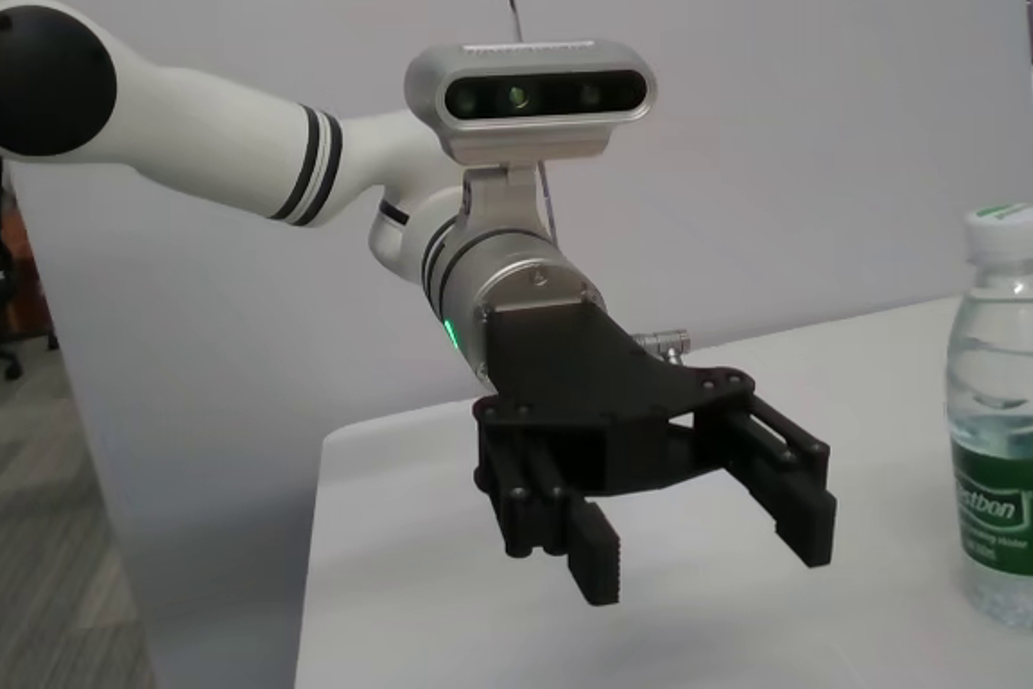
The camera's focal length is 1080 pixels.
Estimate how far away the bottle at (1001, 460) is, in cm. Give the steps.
Real size ≈ 18.4 cm
Edges: (1001, 207), (1001, 623)
Size in pixels = 623 - 207 = 416 px
Depth = focal length * real size / size in pixels = 1080 * 18.4 / 416 = 47.8 cm
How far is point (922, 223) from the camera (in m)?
0.895
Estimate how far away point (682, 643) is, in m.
0.501
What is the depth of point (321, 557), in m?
0.652
